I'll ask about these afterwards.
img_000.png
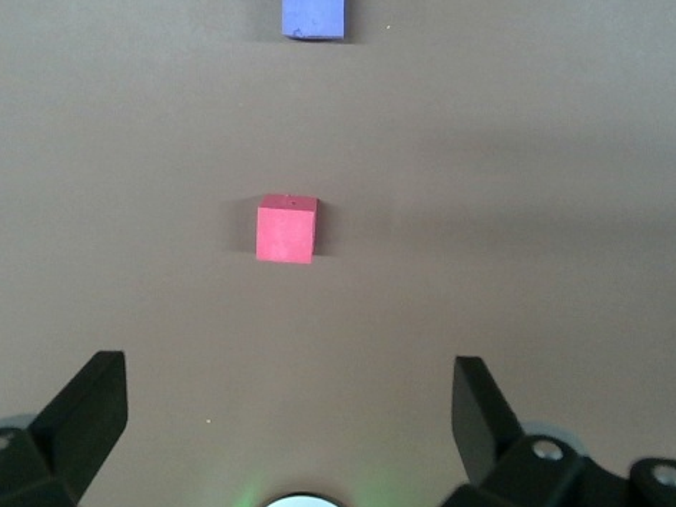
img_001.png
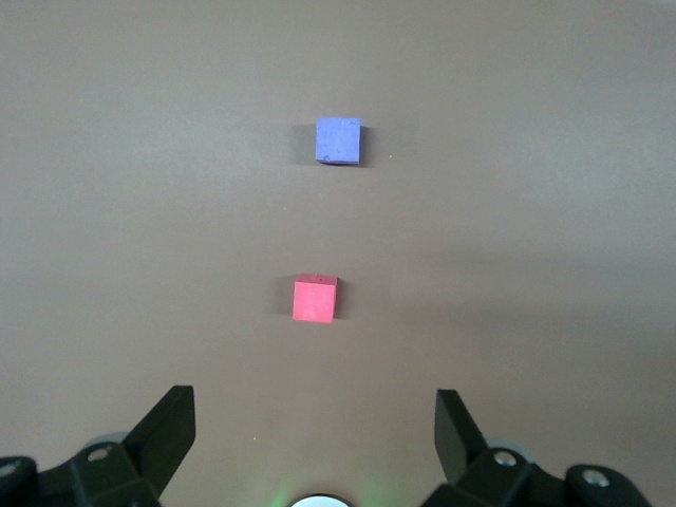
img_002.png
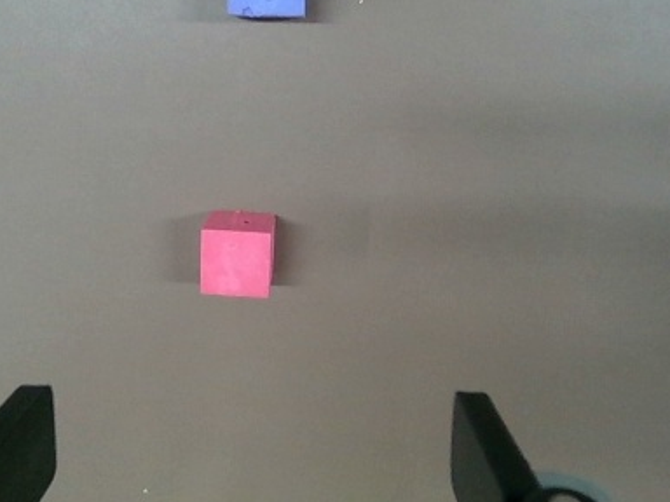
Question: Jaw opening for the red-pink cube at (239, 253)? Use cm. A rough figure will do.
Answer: ~6cm

